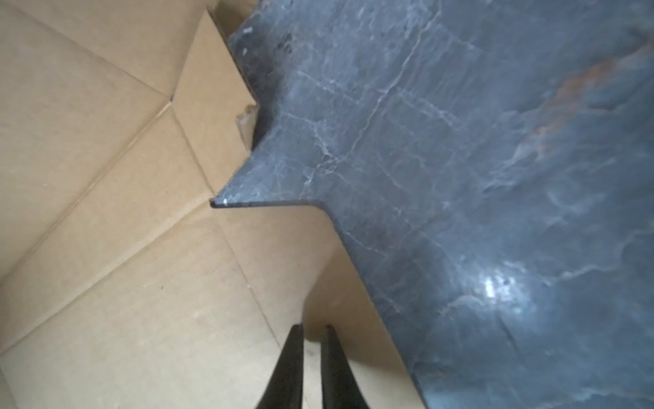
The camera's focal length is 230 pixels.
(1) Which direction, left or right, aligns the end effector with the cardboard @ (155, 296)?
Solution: left
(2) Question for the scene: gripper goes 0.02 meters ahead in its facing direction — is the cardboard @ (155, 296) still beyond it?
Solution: yes
